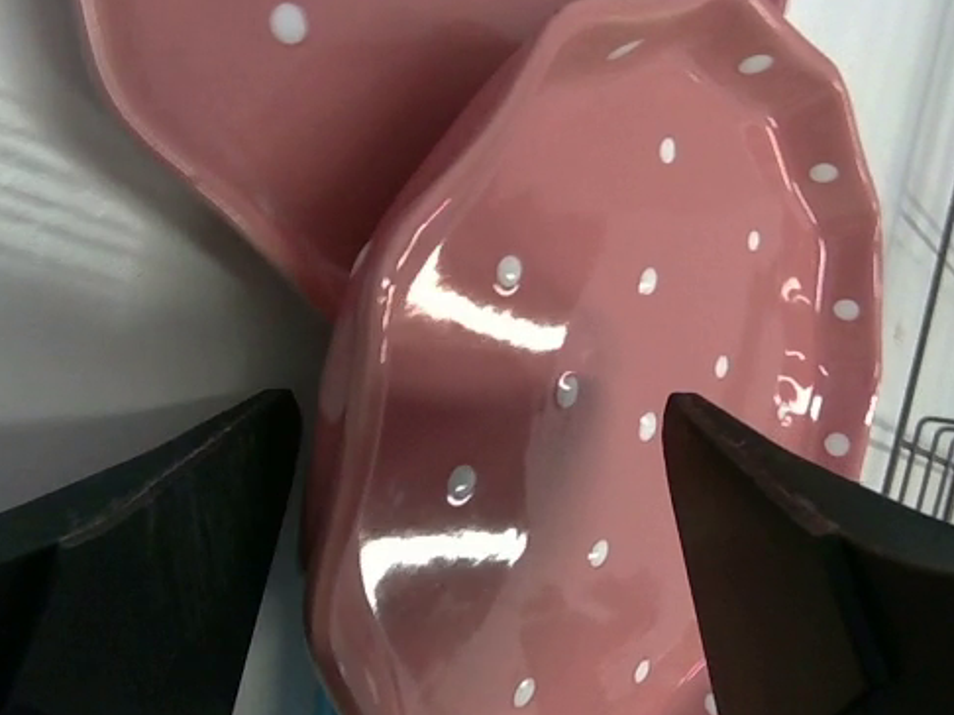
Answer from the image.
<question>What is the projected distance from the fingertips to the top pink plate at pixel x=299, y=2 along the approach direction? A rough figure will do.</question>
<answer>Moving straight along its axis, the tool tip reaches the level of the top pink plate at pixel x=299, y=2 after 0.05 m.</answer>
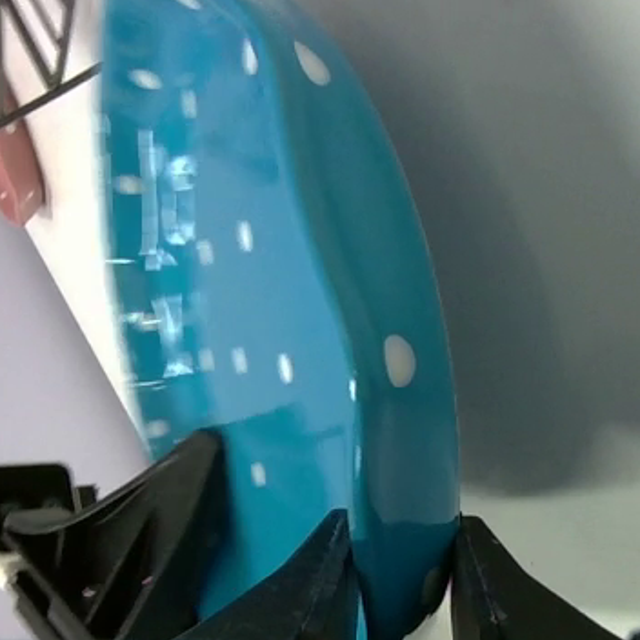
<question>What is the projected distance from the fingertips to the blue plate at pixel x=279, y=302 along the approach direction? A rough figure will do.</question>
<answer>Moving straight along its axis, the tool tip reaches the level of the blue plate at pixel x=279, y=302 after 0.08 m.</answer>
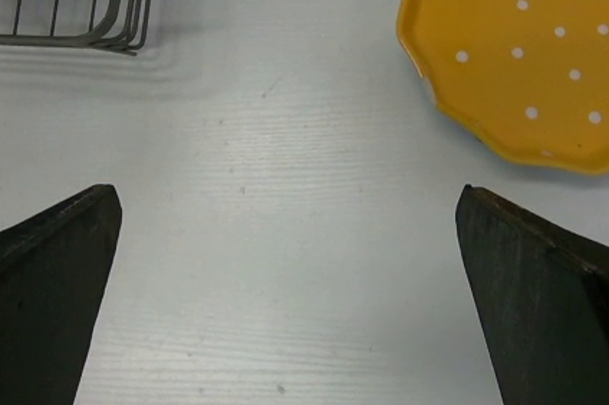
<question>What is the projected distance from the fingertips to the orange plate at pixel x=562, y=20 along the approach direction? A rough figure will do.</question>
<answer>Moving straight along its axis, the tool tip reaches the level of the orange plate at pixel x=562, y=20 after 0.19 m.</answer>
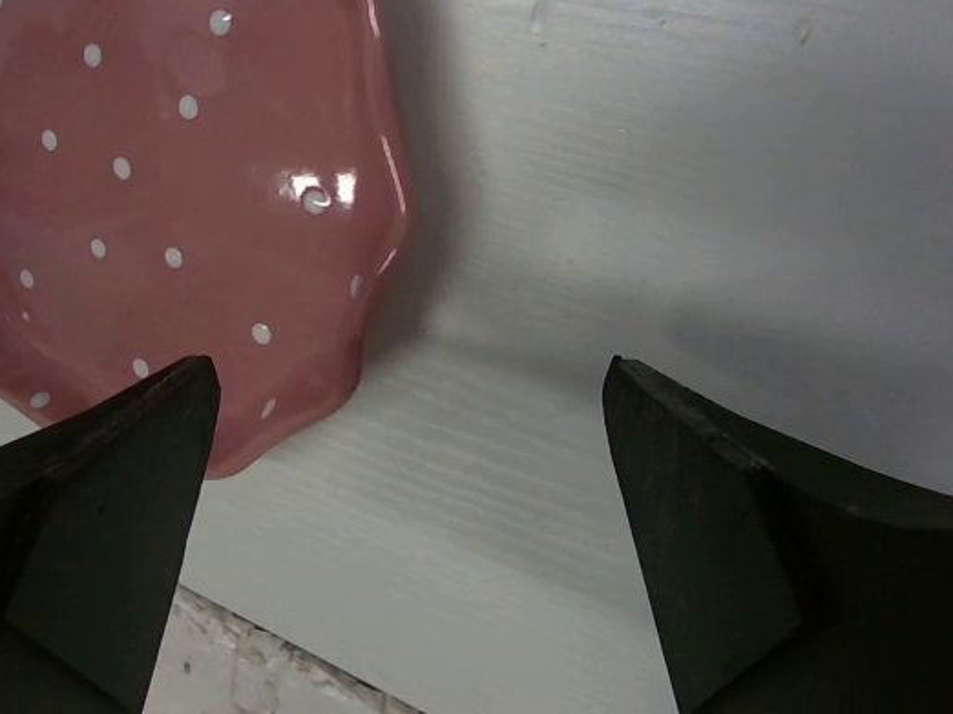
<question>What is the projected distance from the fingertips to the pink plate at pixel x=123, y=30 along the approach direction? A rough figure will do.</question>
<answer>Moving straight along its axis, the tool tip reaches the level of the pink plate at pixel x=123, y=30 after 0.10 m.</answer>
